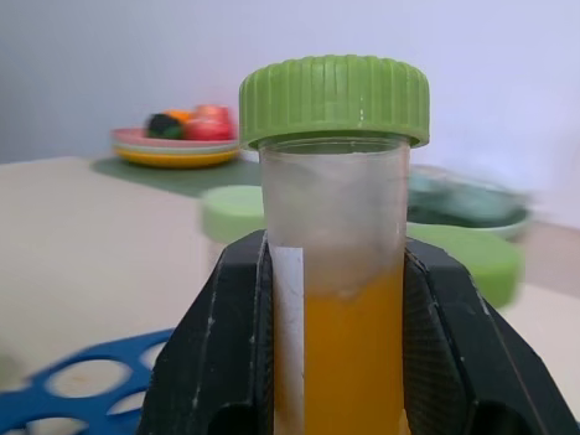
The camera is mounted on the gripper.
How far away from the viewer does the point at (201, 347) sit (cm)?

6.2

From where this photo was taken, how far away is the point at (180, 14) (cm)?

82.9

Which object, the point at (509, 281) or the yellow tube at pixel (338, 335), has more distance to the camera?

point at (509, 281)

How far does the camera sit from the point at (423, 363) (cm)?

7.3

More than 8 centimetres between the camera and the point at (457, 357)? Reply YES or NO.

NO

